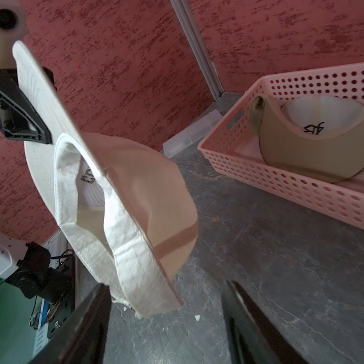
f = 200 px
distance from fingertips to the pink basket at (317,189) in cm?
About 28.0 cm.

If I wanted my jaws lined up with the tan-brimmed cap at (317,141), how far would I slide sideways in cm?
Right by 27.0 cm.

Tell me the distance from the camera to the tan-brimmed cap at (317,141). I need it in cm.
About 36.1 cm.

